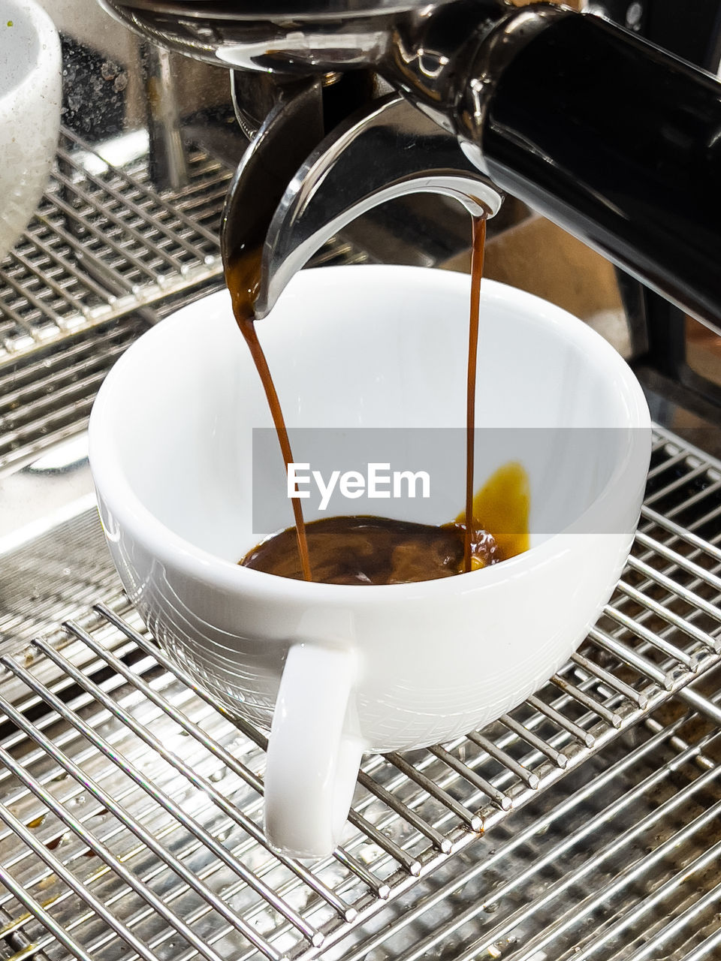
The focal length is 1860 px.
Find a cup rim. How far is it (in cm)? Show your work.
Location: (312, 591)
Endpoints: (116, 514), (642, 395)
Apparent span = √((642 − 116)² + (514 − 395)²) = 539 px
True span ≈ 9.2 cm
Depth = focal length × true span / apparent span = 1860 × 9.2 / 539 = 31.7 cm
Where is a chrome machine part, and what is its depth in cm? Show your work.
Location: (351, 186)
Endpoints: (222, 242), (455, 140)
Apparent span = √((455 − 222)² + (242 − 140)²) = 254 px
True span ≈ 3.8 cm
Depth = focal length × true span / apparent span = 1860 × 3.8 / 254 = 27.8 cm
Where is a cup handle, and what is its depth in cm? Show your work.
Location: (312, 754)
Endpoints: (302, 855), (319, 646)
Apparent span = √((319 − 302)² + (855 − 646)²) = 210 px
True span ≈ 3.4 cm
Depth = focal length × true span / apparent span = 1860 × 3.4 / 210 = 30.1 cm
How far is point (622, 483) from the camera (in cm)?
32.4
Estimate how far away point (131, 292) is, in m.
0.418
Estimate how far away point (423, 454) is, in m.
0.402
